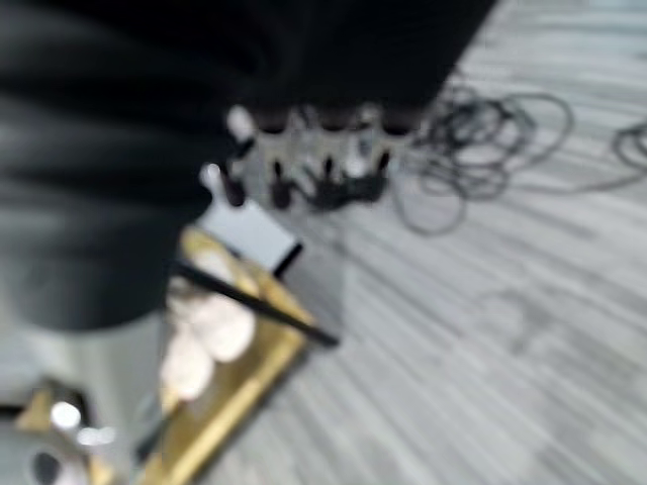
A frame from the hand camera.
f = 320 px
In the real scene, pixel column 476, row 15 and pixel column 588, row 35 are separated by 111 cm, point to point.
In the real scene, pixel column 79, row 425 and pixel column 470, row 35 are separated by 30 cm, point to point.
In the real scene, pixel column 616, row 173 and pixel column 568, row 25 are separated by 55 cm, point to point.
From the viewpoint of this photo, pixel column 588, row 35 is 81 cm away.
